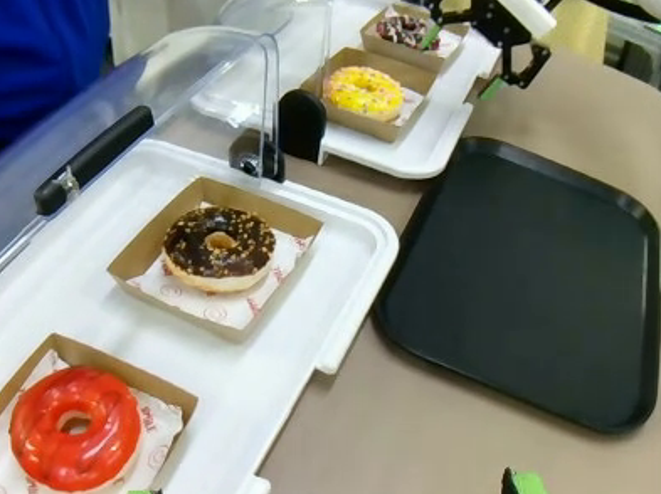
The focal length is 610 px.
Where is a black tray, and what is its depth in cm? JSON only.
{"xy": [525, 284], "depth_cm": 54.8}
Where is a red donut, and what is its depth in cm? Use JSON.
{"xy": [64, 461], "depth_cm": 36.9}
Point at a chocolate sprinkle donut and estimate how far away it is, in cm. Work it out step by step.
Position in the image: (214, 242)
Endpoints: (163, 242), (274, 242)
Span in the image = 274 - 163 = 111 px
Real span ≈ 9.5 cm
Distance from the camera = focal length * real span / span in the image = 610 * 9.5 / 111 = 52.2 cm
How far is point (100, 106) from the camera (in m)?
0.355
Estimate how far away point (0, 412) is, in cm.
41.2
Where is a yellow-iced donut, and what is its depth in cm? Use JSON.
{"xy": [360, 91], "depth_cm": 67.9}
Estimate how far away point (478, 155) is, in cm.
67.5
